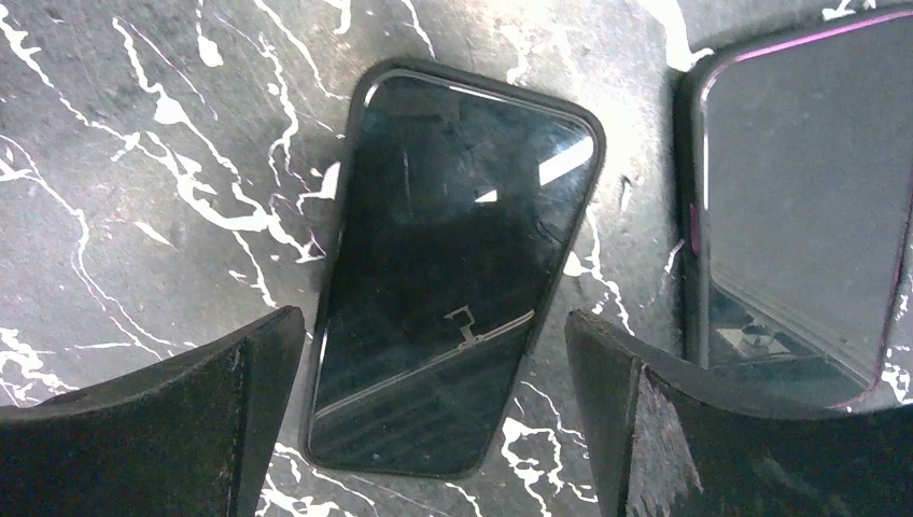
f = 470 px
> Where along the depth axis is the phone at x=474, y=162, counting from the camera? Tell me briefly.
0.144 metres from the camera.
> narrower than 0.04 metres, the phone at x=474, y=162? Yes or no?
No.
